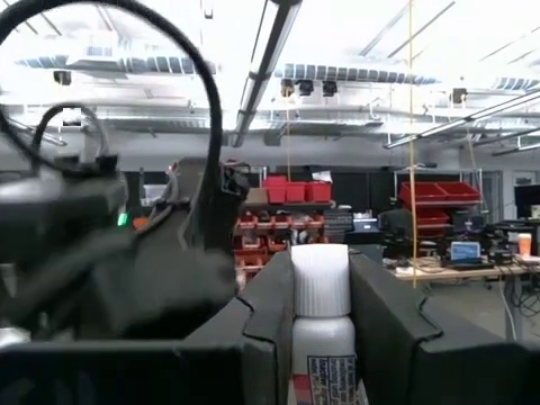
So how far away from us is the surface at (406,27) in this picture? 3.7 m
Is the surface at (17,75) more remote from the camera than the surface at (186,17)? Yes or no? Yes
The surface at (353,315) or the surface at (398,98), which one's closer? The surface at (353,315)
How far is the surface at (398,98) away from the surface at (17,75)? 4.5 m
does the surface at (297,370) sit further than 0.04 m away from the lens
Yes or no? Yes
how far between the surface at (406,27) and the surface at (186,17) 2.2 m
